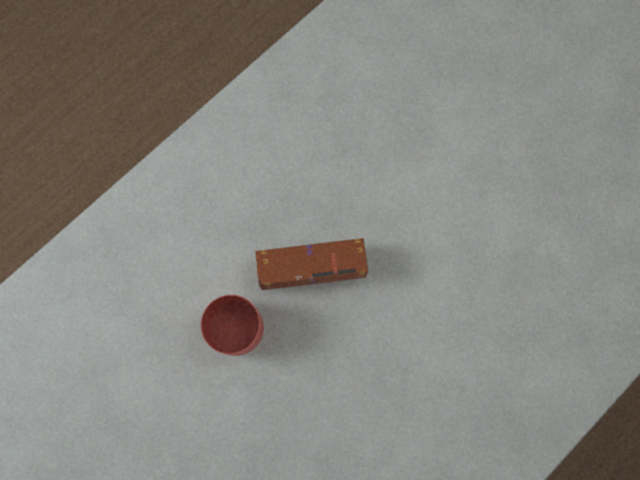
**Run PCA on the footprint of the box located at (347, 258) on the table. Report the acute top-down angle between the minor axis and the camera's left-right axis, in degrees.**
84 degrees

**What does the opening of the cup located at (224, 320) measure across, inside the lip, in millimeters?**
60 mm

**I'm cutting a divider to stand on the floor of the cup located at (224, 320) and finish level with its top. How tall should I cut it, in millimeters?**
49 mm

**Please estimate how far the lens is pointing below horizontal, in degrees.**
77 degrees

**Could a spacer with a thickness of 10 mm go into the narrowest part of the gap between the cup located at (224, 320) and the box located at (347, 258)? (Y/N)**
Y

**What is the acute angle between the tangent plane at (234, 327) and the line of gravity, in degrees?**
90 degrees

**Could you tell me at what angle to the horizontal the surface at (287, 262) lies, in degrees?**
0 degrees

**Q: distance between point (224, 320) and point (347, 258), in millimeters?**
155 mm

